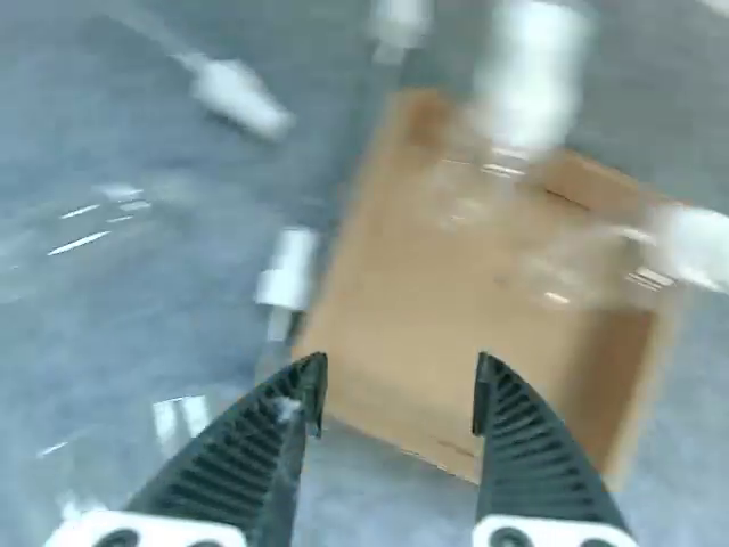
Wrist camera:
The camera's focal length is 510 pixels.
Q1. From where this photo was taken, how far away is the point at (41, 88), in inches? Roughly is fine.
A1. 10 in or so.

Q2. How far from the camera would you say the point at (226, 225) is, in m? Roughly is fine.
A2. The camera is 0.26 m from the point at (226, 225).

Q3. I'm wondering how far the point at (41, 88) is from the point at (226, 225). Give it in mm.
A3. ~118 mm

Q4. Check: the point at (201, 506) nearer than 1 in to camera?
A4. no

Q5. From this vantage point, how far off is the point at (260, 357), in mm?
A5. That's 261 mm.

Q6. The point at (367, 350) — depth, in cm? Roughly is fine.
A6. Its depth is about 26 cm.

